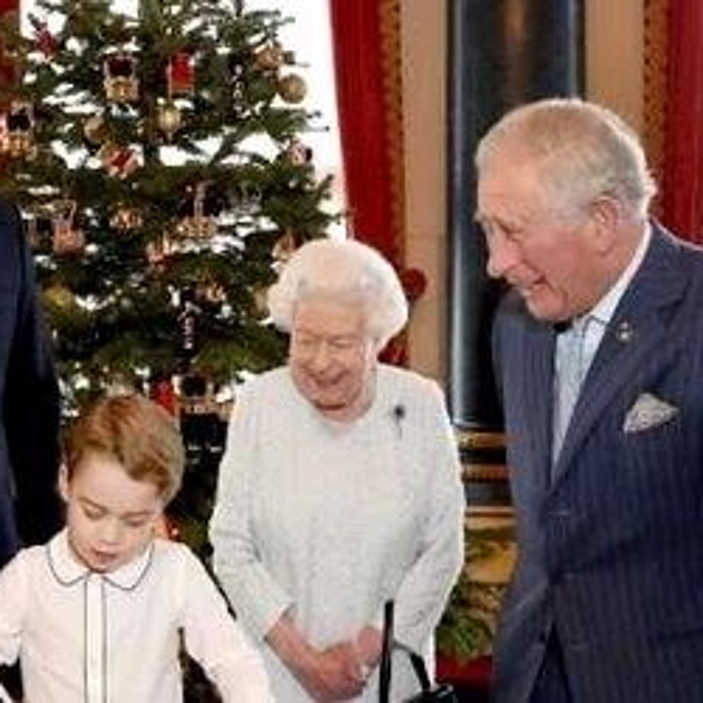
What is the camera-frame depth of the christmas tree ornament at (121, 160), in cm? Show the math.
Opposite edges: (98, 158), (138, 158)
Physical size across the line of sight ≈ 12.7 cm
Apparent size = 138 - 98 = 40 px
Focal length ≈ 1260 px
Distance = focal length * physical size / apparent size = 1260 * 12.7 / 40 = 400.1 cm
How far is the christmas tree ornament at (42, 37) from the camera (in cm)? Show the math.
Opposite edges: (41, 21), (47, 59)
Physical size across the line of sight ≈ 12.5 cm
Apparent size = sqrt((47 - 41)^2 + (59 - 21)^2) = 38 px
Distance = focal length * physical size / apparent size = 1260 * 12.5 / 38 = 414.5 cm
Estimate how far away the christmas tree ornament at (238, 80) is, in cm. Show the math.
Opposite edges: (235, 52), (239, 116)
Physical size across the line of sight ≈ 20.6 cm
Apparent size = sqrt((239 - 235)^2 + (116 - 52)^2) = 64 px
Distance = focal length * physical size / apparent size = 1260 * 20.6 / 64 = 405.6 cm
